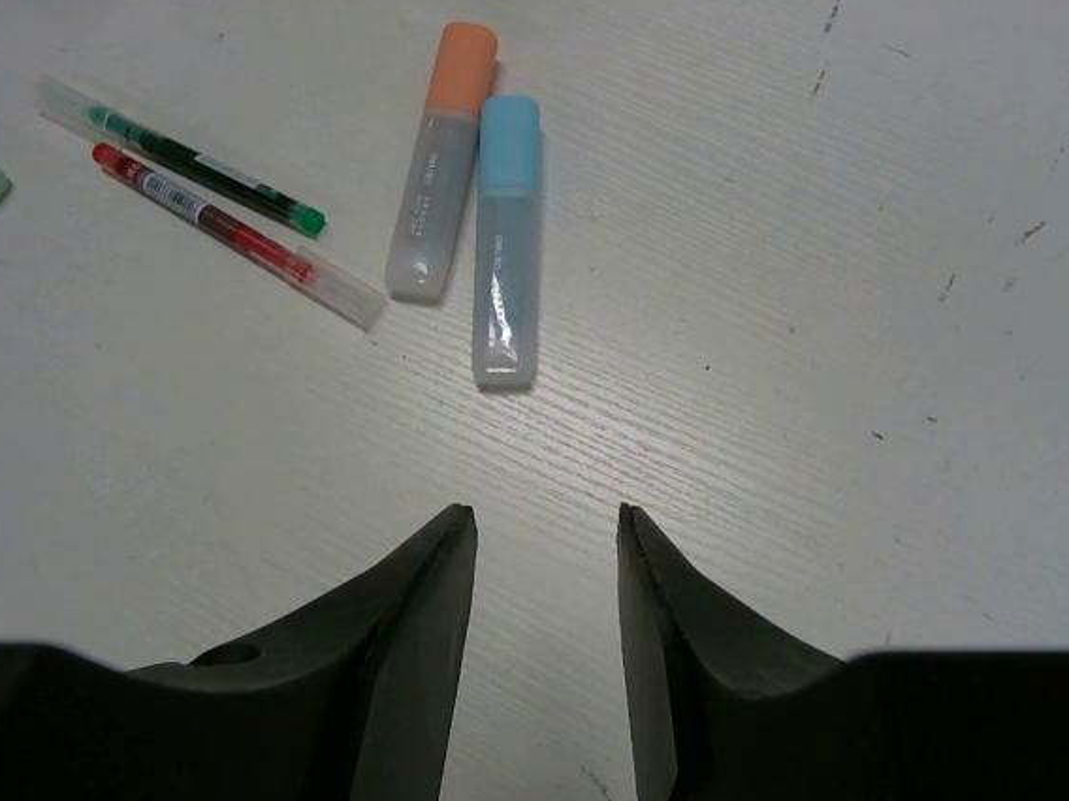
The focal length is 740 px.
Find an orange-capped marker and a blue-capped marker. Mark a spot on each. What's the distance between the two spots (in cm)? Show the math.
Orange-capped marker: pixel (445, 157), depth ≈ 29.1 cm
Blue-capped marker: pixel (510, 140), depth ≈ 28.9 cm
Offset in the image plane ≈ 2.7 cm
Depth offset = 29.1 - 28.9 = 0.2 cm
Total distance = √(offset in the image plane² + depth offset²) = √(2.7² + 0.2²) = 2.7 cm
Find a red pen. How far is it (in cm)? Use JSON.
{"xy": [319, 279], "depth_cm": 28.8}
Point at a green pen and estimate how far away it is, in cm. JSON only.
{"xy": [83, 115], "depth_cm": 30.9}
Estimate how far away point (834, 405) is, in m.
0.279
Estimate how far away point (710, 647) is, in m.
0.080
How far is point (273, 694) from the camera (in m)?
0.053
